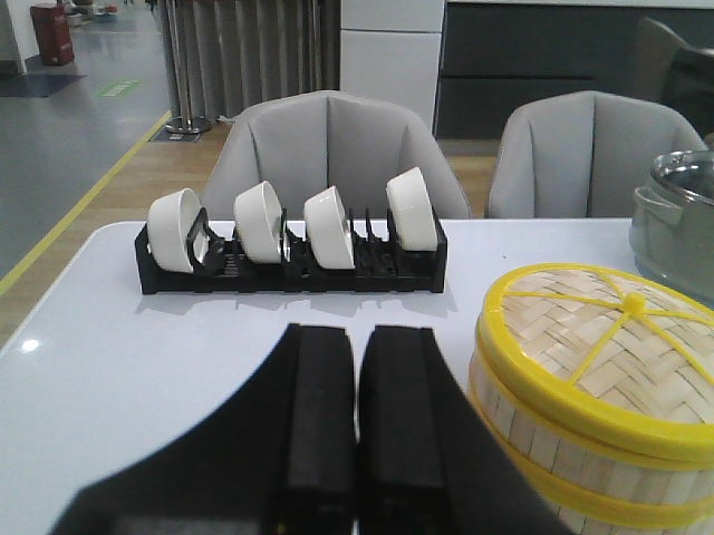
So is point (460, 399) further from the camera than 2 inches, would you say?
yes
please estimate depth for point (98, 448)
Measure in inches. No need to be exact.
20
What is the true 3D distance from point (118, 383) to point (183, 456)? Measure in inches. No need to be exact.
22
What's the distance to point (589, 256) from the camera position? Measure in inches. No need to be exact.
33
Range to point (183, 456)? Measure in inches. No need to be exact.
3
